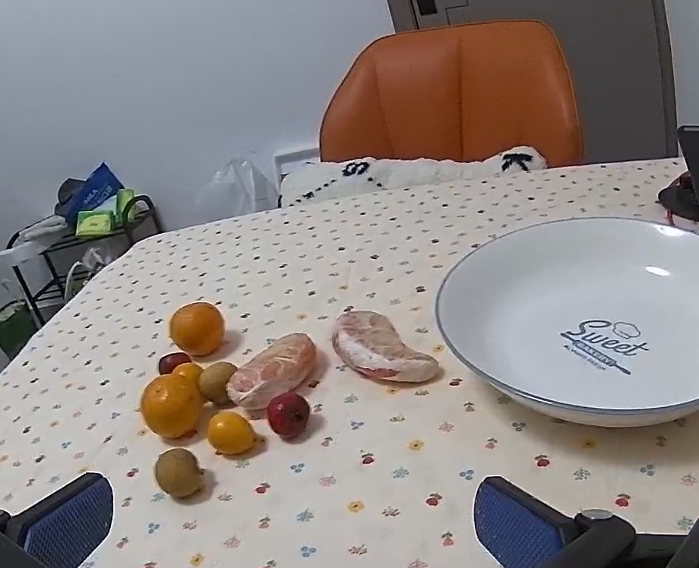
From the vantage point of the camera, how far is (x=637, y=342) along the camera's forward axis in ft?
1.013

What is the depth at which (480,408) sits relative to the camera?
0.984 feet

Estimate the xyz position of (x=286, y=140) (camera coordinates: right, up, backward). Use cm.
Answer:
(-21.0, 49.7, -190.5)

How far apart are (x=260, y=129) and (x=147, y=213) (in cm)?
52.7

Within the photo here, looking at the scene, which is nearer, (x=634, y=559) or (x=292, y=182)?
(x=634, y=559)

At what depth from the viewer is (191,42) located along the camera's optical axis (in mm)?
1776

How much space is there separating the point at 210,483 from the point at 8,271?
2175 millimetres

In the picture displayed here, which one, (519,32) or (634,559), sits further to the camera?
(519,32)

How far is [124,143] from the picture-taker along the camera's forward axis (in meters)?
1.978

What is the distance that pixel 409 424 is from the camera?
30.0cm

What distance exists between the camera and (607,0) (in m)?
1.503

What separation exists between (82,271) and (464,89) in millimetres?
1564

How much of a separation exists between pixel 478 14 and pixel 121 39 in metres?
1.212

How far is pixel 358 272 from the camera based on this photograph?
481 mm

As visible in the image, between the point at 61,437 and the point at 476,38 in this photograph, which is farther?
the point at 476,38

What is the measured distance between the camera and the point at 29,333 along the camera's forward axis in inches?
81.69

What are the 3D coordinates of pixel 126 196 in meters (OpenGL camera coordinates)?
(-0.800, 0.333, -1.940)
